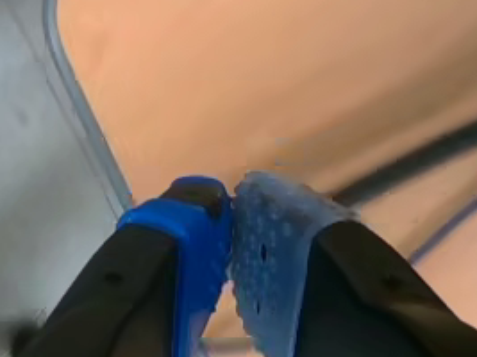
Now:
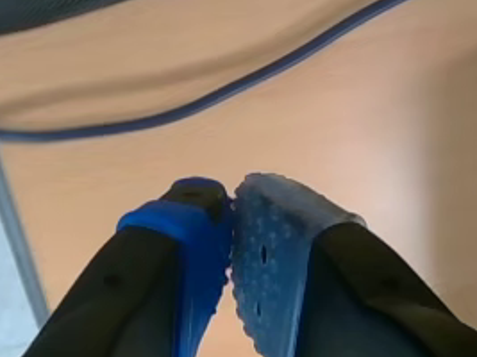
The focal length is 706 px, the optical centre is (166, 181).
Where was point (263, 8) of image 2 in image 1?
[387, 223]
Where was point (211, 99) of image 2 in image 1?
hidden
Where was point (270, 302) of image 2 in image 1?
on the gripper
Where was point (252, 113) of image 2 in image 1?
hidden
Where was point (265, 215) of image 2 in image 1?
on the gripper
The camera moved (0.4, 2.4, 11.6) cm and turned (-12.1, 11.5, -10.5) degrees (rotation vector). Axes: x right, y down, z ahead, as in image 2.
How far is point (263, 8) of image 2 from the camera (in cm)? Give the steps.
Same point in image 1: (387, 223)
Lens distortion: small
Without the rotation = (387, 223) rotated by (12.1, -11.5, 10.5) degrees = (242, 100)
Disparity in y = 100 - 8 = 92 px
Pixels from centre = 100 - 181 = -81 px
Depth = (focal length × move down - pixels from centre × move ahead) / disparity = (706 × 2.4 - (-81) × 11.6) / 92 = (1694.4 - (-939.6)) / 92 = 2634 / 92 = 28.6 cm
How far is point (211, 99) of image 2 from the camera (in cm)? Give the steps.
Same point in image 1: hidden, so can't triangulate
Depth ≈ 28.8 cm
